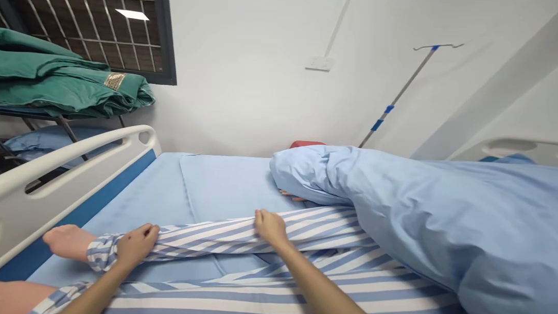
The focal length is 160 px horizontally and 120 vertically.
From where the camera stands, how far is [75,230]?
0.812 ft

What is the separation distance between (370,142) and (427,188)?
1.18m

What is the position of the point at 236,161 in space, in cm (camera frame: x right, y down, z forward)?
(-25.0, 3.1, 89.9)

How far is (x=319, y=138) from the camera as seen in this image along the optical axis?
1.49 metres

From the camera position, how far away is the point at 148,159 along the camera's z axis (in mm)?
692

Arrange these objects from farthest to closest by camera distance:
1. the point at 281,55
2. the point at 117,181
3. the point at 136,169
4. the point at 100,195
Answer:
1. the point at 281,55
2. the point at 136,169
3. the point at 117,181
4. the point at 100,195

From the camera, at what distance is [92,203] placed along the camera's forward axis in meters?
0.37

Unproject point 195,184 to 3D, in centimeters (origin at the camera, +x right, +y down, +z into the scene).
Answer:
(-36.6, 16.1, 63.4)

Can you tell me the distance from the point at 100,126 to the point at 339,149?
179.9cm

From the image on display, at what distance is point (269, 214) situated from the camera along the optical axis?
42.8 cm

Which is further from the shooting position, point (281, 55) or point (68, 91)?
point (281, 55)

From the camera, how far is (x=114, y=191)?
1.534 ft

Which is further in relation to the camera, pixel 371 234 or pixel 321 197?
pixel 321 197

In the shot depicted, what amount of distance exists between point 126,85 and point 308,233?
4.122ft

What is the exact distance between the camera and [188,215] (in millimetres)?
487

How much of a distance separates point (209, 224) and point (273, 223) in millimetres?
177

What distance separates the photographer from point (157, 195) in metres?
0.52

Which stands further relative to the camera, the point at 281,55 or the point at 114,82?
the point at 281,55

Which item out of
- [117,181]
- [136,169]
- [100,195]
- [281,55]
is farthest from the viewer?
[281,55]

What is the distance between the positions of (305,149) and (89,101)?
104.1 centimetres

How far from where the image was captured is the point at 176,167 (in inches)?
27.70

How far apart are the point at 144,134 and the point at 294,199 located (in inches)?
37.93

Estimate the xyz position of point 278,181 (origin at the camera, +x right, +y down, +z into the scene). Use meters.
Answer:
(-0.009, 0.146, 0.728)
